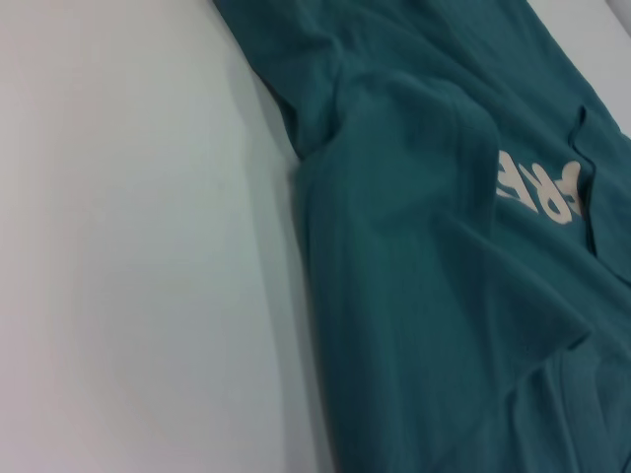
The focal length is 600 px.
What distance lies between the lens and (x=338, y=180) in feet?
0.857

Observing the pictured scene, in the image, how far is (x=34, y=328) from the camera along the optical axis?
174mm

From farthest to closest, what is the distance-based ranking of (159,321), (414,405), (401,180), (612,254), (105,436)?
(612,254), (401,180), (414,405), (159,321), (105,436)

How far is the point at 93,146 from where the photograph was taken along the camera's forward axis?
0.721 feet

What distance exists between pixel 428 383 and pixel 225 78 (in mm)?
166

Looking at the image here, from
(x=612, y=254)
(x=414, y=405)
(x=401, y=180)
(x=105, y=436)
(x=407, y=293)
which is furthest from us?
(x=612, y=254)

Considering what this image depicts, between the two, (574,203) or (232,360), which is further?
(574,203)

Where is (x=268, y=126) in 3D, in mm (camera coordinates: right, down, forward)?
(-19, -54, 286)

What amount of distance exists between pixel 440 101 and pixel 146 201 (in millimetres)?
174

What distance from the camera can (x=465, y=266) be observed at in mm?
292

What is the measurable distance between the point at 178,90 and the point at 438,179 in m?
0.137

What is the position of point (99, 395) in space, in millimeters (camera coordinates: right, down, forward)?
(-60, 45, 175)

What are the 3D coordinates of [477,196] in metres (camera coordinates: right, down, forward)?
(0.092, -0.024, 0.327)

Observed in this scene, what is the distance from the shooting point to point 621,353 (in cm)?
36.4

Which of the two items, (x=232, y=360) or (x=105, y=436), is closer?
(x=105, y=436)

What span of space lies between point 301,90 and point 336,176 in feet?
0.170

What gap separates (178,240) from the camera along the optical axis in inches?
8.65

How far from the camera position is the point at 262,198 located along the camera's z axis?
0.845ft

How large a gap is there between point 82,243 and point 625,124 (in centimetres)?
61.6

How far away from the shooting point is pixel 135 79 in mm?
251

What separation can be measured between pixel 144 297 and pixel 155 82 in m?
0.104

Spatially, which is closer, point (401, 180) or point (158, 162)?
point (158, 162)

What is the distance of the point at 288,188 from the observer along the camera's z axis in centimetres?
27.0
